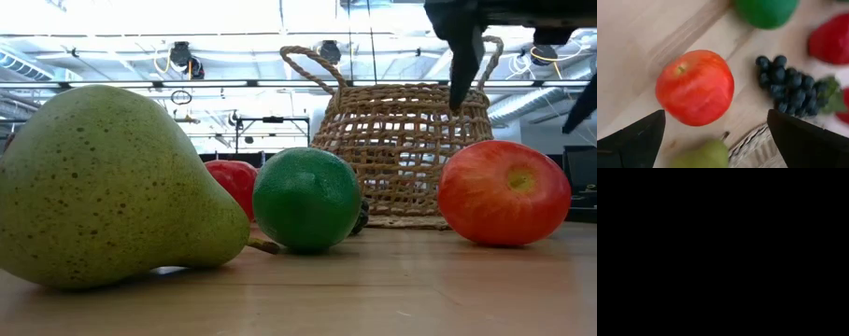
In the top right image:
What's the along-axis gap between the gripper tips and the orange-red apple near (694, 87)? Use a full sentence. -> Projected onto the approach axis, the distance from the fingertips to the orange-red apple near (694, 87) comes to 21 mm.
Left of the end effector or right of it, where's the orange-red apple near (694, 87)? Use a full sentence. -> For alignment with the orange-red apple near (694, 87), the direction of travel is left.
